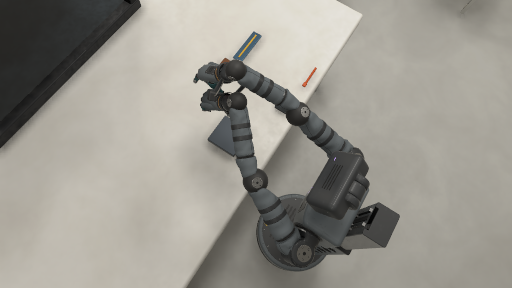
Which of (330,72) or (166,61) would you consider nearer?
(166,61)

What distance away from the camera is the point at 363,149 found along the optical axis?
232.2cm

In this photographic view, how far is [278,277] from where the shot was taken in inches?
78.86

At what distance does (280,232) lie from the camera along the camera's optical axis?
100.1 centimetres

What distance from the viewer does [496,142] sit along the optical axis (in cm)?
241.0

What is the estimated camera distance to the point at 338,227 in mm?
1012

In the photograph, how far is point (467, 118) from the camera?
8.074 feet

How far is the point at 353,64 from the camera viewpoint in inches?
100.58

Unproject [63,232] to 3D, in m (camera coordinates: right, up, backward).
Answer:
(-0.768, -0.353, -1.280)

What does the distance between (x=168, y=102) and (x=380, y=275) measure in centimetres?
167.7

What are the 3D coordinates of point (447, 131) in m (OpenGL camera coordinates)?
(1.440, 0.094, -2.413)

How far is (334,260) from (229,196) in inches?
41.80

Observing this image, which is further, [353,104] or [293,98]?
[353,104]

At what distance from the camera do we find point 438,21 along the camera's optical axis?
9.034ft

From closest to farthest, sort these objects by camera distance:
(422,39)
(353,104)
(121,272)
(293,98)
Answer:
(293,98) < (121,272) < (353,104) < (422,39)

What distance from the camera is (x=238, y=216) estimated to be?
2.11 metres

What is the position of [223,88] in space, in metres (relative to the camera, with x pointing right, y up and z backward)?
(-0.156, 0.266, -1.537)

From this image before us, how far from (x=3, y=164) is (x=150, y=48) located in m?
0.81

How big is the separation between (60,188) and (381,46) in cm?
245.7

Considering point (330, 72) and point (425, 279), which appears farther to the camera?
point (330, 72)

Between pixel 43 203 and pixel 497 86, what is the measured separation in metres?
3.16

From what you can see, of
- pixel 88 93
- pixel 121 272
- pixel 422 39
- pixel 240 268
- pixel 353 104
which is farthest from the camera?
pixel 422 39

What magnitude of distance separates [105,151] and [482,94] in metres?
2.74
